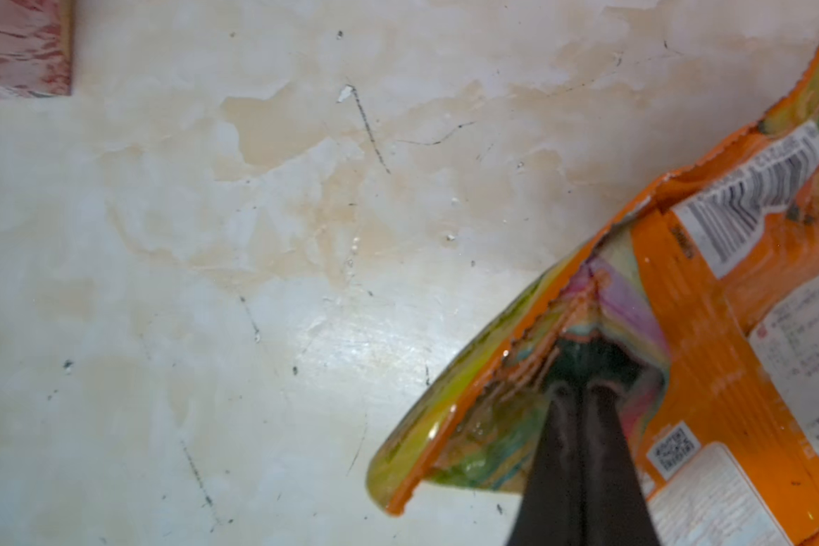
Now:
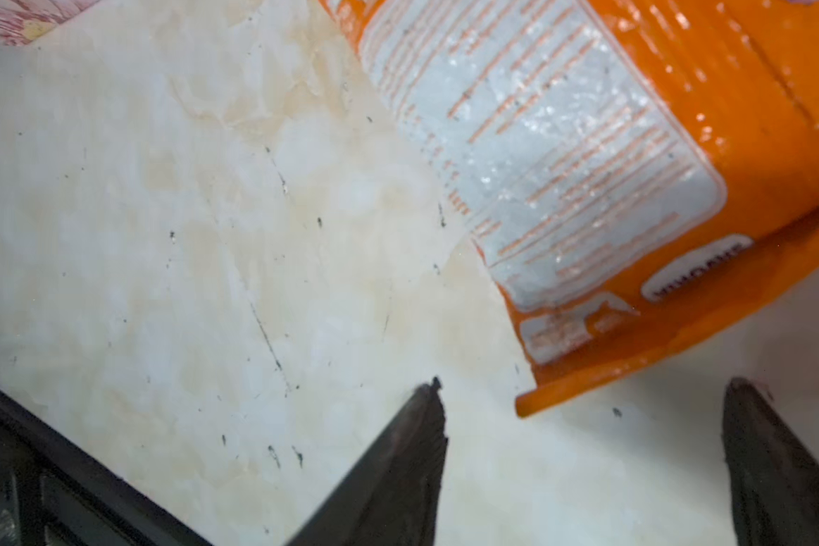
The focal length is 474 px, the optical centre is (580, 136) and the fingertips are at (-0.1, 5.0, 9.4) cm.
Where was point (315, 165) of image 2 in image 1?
[299, 321]
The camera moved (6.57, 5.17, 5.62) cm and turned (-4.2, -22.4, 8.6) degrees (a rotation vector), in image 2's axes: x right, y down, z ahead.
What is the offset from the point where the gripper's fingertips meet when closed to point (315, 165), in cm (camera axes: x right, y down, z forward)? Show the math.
In image 1: (299, 321)
Lens distortion: small
With the camera's turn undone = (299, 321) rotated by (4.2, 22.4, -8.6) degrees = (537, 283)
Parallax in x = 537 - 315 = 222 px
Pixels from centre = 537 - 580 = -43 px
Depth = (focal length * move right - pixels from centre * move ahead) / parallax = (474 * 6.57 - (-43) * 5.62) / 222 = (3114.18 - (-241.66)) / 222 = 3355.84 / 222 = 15.1 cm
Right of the camera = (x - centre x) * depth / focal length = (315 - 580) * 15.1 / 474 = -8.4 cm
Down from the camera = (y - centre y) * depth / focal length = (165 - 136) * 15.1 / 474 = 0.9 cm
From the fingertips = (right, down, depth) - fingertips = (-8.4, 0.9, 15.1) - (-0.1, 5.0, 9.4) = (-8.3, -4.1, 5.7) cm
Is that point where the fingertips would close? no
